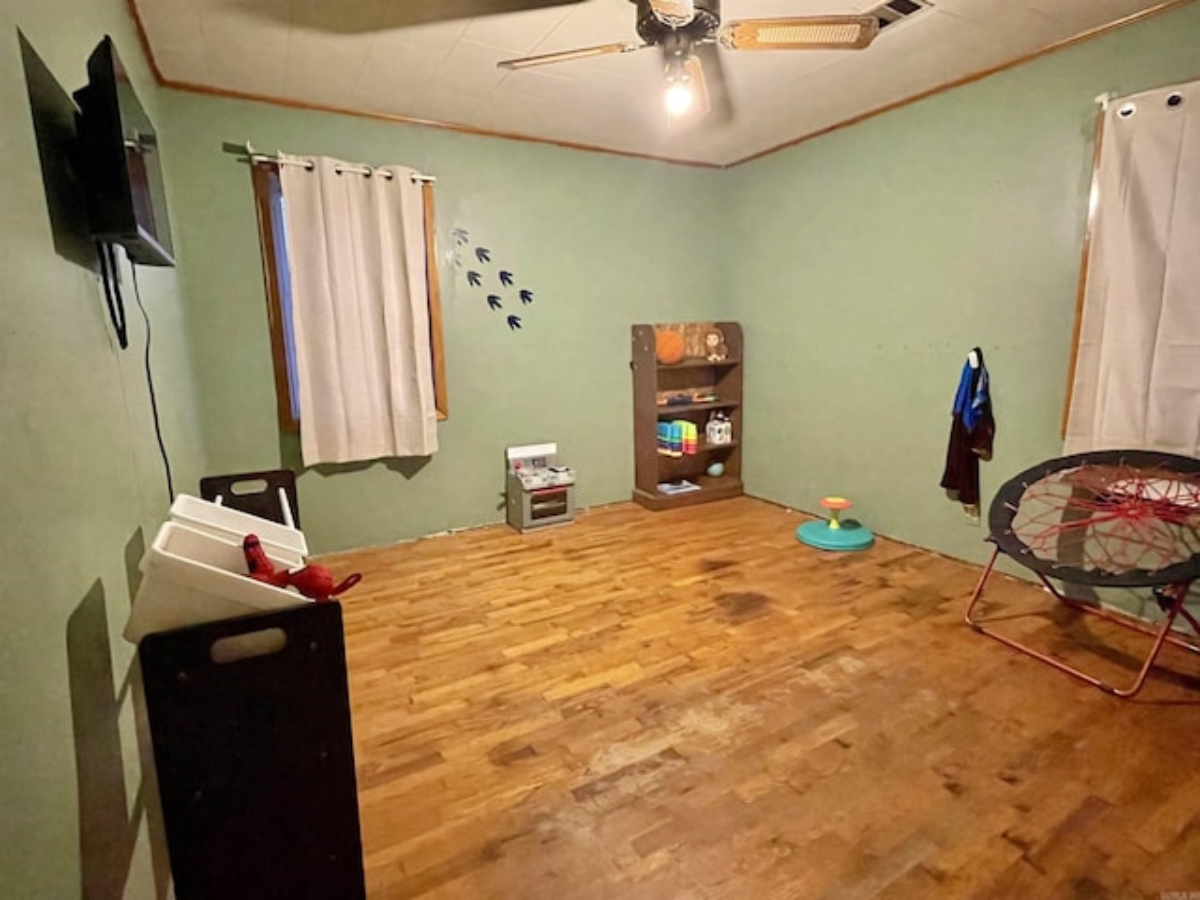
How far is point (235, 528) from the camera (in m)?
1.463
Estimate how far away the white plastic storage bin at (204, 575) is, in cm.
96.6
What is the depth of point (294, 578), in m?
1.125
